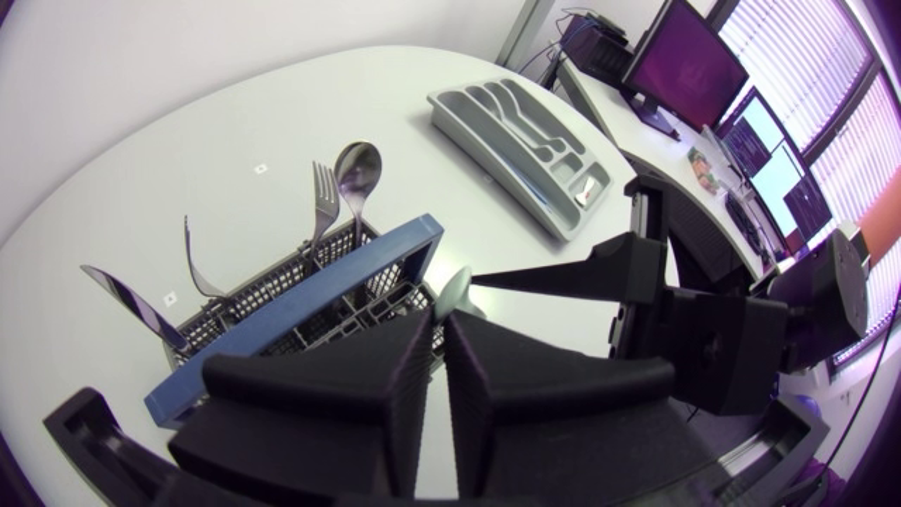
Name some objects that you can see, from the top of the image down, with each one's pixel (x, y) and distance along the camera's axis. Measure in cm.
1. gray cutlery tray: [507, 131]; 56.4 cm
2. silver fork: [327, 200]; 24.7 cm
3. blue and gray cutlery basket: [285, 309]; 13.4 cm

